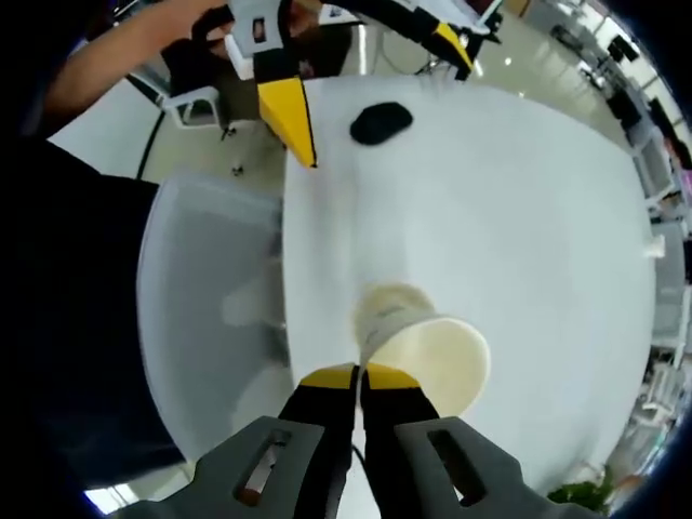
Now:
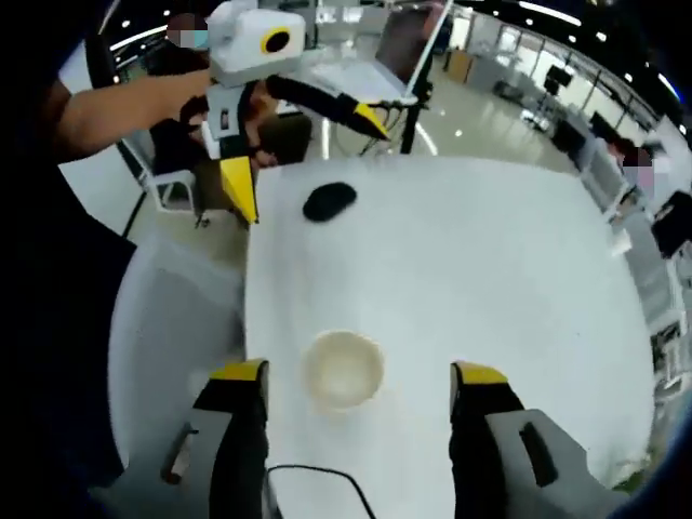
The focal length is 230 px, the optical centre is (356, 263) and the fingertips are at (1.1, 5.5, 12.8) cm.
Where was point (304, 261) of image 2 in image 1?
[351, 188]
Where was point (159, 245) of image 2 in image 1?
[184, 185]
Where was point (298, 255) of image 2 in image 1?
[345, 182]
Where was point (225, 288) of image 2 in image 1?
[260, 214]
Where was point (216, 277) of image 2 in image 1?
[251, 206]
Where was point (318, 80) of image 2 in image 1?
out of view
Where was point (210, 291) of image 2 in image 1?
[244, 219]
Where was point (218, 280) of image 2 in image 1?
[253, 209]
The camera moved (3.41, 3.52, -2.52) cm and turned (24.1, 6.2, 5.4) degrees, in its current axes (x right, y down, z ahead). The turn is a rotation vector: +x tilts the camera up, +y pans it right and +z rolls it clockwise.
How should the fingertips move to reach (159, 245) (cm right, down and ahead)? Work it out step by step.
In image 1: (184, 185)
Lens distortion: too large to triangulate
Depth by eye ≈ 19.6 cm
Right of the camera ≈ -23.3 cm
Down from the camera ≈ -2.0 cm
From the fingertips = (right, down, depth) - fingertips = (-23.3, -2.0, 19.6) - (1.1, 5.5, 12.8) = (-24.4, -7.5, 6.8) cm
Would closing now pinch that exact spot? no
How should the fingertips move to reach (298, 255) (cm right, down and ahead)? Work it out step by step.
In image 1: (345, 182)
Lens distortion: too large to triangulate
Depth by eye ≈ 34.7 cm
Right of the camera = (x - centre x) · depth / focal length = (298 - 356) · 34.7 / 230 = -8.8 cm
Down from the camera = (y - centre y) · depth / focal length = (255 - 263) · 34.7 / 230 = -1.2 cm
From the fingertips = (right, down, depth) - fingertips = (-8.8, -1.2, 34.7) - (1.1, 5.5, 12.8) = (-9.9, -6.7, 21.9) cm
Would closing now pinch that exact spot? no
